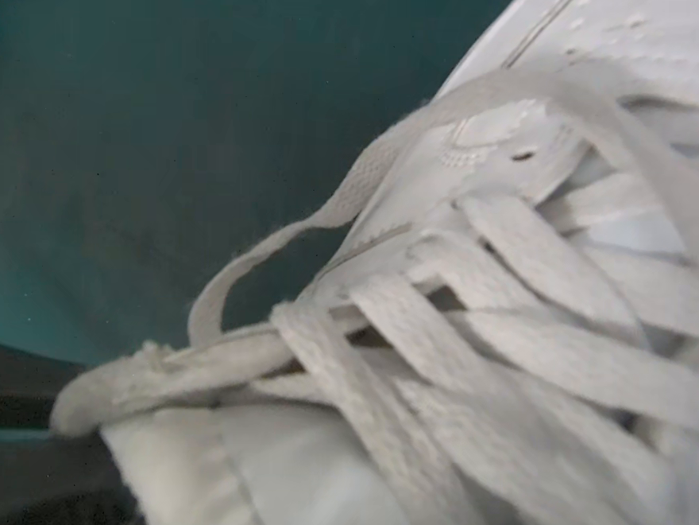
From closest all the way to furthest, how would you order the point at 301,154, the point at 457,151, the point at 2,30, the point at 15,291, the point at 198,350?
the point at 198,350, the point at 457,151, the point at 301,154, the point at 15,291, the point at 2,30

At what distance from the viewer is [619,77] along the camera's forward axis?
0.384 ft

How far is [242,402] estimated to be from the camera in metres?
0.078

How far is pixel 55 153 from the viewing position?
24.8 centimetres

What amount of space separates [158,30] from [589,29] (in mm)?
182

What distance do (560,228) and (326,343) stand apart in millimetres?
44

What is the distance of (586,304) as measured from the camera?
0.087m

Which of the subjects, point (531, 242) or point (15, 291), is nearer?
point (531, 242)

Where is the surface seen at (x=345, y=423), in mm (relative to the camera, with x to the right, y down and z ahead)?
(-1, 21, 76)

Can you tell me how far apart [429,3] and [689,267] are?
0.136 metres

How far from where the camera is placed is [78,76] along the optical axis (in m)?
0.250

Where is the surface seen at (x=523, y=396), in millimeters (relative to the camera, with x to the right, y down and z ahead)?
(23, 18, 81)

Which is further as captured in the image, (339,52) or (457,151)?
(339,52)

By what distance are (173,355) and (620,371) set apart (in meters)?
0.063

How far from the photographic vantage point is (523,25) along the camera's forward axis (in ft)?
0.475

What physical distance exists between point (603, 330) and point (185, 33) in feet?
0.684

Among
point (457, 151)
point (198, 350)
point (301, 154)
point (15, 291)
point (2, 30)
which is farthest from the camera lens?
point (2, 30)

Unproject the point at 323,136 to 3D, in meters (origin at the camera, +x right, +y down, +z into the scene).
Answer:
(-0.011, -0.043, 0.201)

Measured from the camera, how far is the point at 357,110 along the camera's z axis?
0.198 meters

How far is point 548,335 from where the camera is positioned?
8.4 centimetres

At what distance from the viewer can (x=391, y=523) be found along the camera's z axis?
69 millimetres

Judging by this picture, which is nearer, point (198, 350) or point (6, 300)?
point (198, 350)

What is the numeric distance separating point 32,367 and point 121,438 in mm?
18
